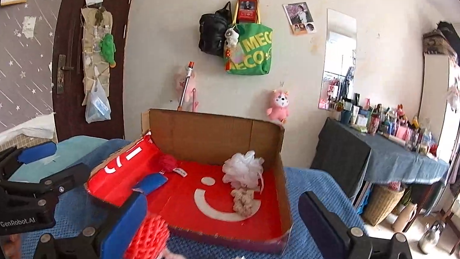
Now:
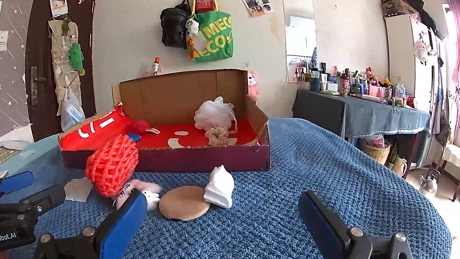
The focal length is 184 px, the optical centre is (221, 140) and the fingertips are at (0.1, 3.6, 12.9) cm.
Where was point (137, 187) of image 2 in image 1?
[166, 257]
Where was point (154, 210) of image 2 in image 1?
out of view
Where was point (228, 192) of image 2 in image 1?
out of view
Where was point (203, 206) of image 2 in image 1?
out of view
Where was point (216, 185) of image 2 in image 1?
out of view
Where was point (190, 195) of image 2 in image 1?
out of view
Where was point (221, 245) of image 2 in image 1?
out of view
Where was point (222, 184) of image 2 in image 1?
out of view
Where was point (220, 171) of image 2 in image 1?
out of view
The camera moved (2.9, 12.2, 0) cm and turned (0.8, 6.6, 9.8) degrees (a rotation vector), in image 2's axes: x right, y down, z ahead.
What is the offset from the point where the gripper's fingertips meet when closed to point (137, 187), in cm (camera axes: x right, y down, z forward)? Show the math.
Same point in image 1: (166, 257)
Lens distortion: too large to triangulate
Depth ≈ 19.6 cm
Right of the camera ≈ -9.9 cm
Down from the camera ≈ 5.5 cm
From the fingertips = (right, down, depth) − fingertips = (-9.9, 5.5, 19.6) − (0.1, 3.6, 12.9) = (-10.0, 1.9, 6.7) cm
Between the fingers? no
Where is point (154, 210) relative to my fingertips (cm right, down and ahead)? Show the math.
Same point in image 1: out of view, so can't triangulate
Depth ≈ 17.0 cm
Right of the camera ≈ -6.9 cm
Down from the camera ≈ 7.3 cm
From the fingertips = (right, down, depth) − fingertips = (-6.9, 7.3, 17.0) − (0.1, 3.6, 12.9) = (-7.0, 3.7, 4.1) cm
Between the fingers? no
